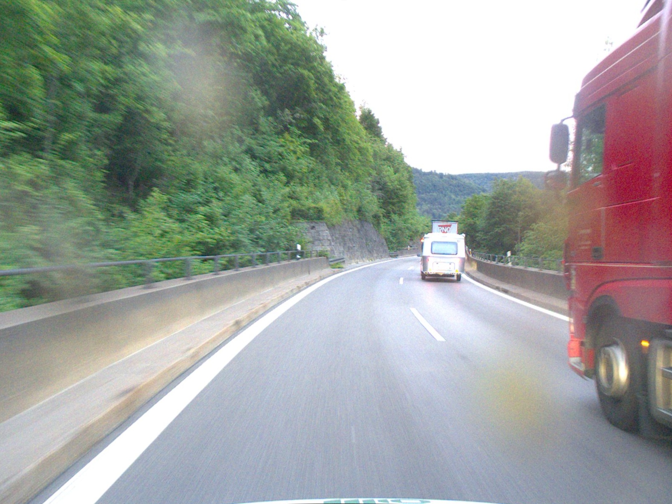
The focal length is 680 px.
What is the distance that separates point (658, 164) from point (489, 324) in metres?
9.23

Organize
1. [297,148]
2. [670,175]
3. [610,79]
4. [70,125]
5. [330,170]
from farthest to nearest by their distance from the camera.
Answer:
[330,170] → [297,148] → [70,125] → [610,79] → [670,175]

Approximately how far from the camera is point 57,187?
82.0 feet

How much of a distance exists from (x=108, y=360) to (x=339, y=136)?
5143 centimetres

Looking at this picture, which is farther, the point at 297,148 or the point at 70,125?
the point at 297,148

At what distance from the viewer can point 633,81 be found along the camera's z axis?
5886 mm

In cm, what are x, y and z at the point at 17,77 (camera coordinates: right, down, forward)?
(-1025, -535, 2188)

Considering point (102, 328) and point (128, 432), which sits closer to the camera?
point (128, 432)

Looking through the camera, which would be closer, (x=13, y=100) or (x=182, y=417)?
(x=182, y=417)

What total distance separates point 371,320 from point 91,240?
42.3ft

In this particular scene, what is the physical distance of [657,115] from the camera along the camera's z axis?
17.8 ft

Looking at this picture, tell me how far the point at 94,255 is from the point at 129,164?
14649mm

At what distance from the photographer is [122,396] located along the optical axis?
618 cm

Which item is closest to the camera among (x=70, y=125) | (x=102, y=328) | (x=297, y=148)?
(x=102, y=328)

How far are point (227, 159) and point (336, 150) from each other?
27218 millimetres

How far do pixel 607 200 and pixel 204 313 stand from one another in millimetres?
8188

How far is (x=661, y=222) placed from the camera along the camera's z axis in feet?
17.3

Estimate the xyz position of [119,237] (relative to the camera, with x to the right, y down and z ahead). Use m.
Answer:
(-8.38, -0.53, 26.30)

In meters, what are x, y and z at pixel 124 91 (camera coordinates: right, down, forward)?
(-10.52, -7.62, 33.79)

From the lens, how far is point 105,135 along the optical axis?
3335 cm

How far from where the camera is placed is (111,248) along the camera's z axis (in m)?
23.8

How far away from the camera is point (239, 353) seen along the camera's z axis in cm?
979

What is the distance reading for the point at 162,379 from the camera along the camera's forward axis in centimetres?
722
